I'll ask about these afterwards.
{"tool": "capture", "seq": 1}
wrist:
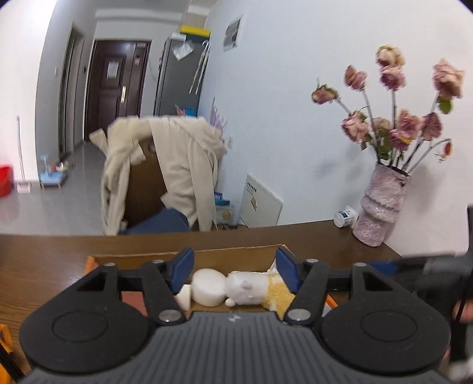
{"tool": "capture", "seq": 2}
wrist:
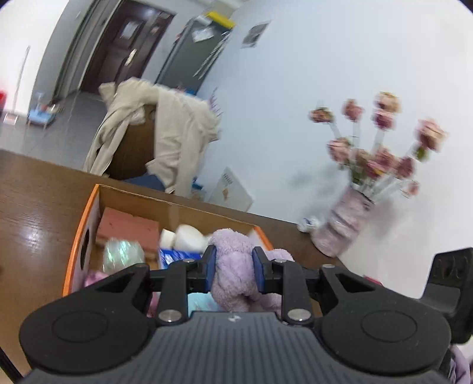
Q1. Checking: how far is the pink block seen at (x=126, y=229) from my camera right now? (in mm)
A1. 306

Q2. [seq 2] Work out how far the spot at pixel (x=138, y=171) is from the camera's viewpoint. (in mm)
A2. 917

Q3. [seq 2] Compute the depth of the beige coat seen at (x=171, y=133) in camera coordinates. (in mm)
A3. 905

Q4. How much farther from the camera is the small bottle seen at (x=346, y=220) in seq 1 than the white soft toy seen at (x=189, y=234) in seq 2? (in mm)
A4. 244

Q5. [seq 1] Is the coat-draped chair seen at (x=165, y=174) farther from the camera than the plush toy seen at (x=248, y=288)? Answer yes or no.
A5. yes

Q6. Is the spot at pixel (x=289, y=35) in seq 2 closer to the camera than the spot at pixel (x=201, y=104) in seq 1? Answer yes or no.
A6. yes

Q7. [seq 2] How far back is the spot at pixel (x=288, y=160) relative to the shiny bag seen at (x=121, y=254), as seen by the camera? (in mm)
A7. 816

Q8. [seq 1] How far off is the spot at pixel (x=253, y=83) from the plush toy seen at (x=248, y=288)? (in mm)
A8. 1404

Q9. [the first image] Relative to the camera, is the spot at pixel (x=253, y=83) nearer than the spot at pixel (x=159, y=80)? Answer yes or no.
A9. yes

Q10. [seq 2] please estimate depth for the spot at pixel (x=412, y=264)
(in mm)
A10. 495

